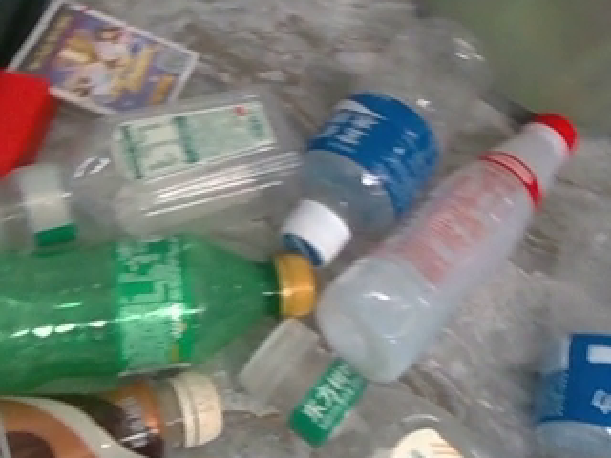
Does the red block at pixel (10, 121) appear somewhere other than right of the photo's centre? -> Yes.
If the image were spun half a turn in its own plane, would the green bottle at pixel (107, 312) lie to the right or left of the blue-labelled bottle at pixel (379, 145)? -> Right.
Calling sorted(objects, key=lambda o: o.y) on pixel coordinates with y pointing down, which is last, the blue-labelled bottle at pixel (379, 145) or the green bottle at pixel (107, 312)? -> The green bottle.
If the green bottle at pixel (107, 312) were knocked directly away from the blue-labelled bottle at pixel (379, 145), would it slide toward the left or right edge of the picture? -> Left.
